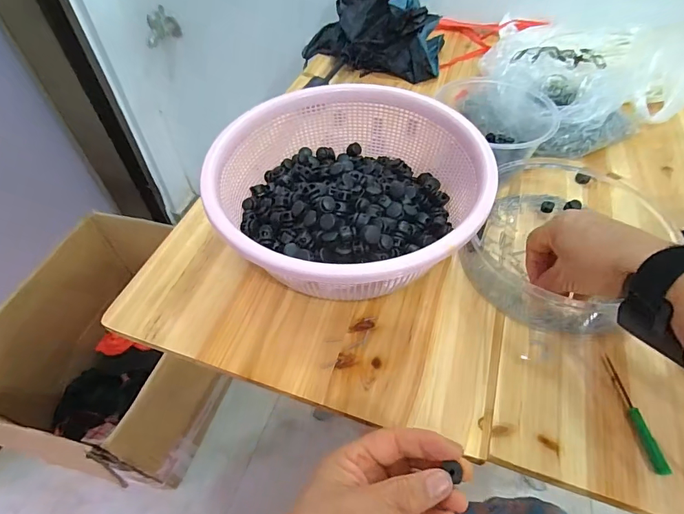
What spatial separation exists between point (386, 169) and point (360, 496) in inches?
13.76

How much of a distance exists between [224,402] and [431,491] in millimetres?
970

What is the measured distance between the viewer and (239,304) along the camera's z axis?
42.0 centimetres

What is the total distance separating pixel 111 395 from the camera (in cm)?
115.0

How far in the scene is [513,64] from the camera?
573 mm

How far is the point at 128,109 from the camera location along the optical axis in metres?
1.185

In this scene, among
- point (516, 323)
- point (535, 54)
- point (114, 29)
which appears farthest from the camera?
point (114, 29)

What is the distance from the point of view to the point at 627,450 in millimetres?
322

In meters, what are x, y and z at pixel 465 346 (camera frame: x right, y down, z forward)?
(0.116, 0.084, 0.384)

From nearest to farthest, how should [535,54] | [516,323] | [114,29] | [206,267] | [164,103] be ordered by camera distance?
1. [516,323]
2. [206,267]
3. [535,54]
4. [114,29]
5. [164,103]

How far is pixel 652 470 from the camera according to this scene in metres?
0.312

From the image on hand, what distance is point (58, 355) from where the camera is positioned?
3.417 feet

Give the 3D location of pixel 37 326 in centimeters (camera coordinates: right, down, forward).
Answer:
(-72.5, 16.6, 97.2)

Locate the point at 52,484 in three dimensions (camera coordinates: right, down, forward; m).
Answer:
(-0.748, 0.586, 1.056)

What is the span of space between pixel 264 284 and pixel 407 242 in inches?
6.15

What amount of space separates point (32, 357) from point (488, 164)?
1.121 metres

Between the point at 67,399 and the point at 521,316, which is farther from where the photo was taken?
the point at 67,399

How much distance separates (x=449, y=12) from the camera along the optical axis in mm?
1007

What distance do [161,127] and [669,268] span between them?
1.339 meters

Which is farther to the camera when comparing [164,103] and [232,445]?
[164,103]

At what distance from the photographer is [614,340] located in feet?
1.259

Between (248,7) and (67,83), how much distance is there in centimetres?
55.3

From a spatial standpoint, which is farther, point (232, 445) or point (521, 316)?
point (232, 445)
